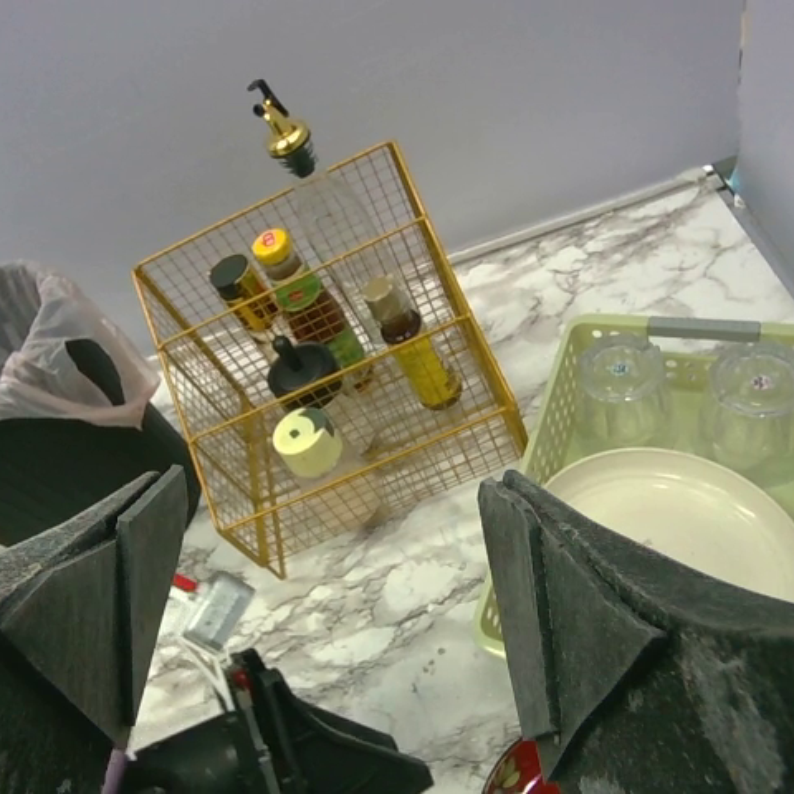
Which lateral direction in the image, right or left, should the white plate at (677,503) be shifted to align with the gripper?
Left.
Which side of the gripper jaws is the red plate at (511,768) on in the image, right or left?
Right.
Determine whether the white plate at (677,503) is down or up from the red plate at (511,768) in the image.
Up.
